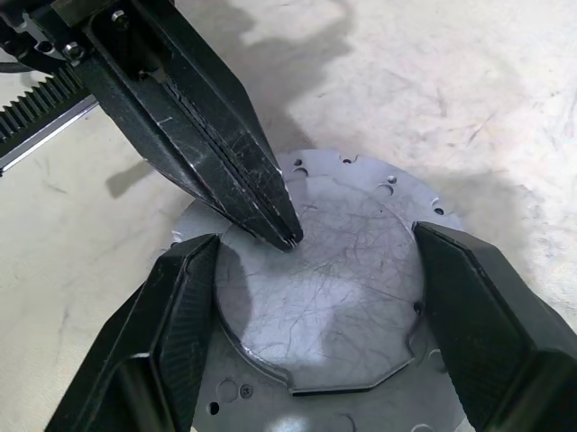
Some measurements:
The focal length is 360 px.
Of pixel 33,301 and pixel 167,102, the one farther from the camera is pixel 33,301.
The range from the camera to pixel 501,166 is 14.5 centimeters.
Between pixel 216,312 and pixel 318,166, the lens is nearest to pixel 216,312.
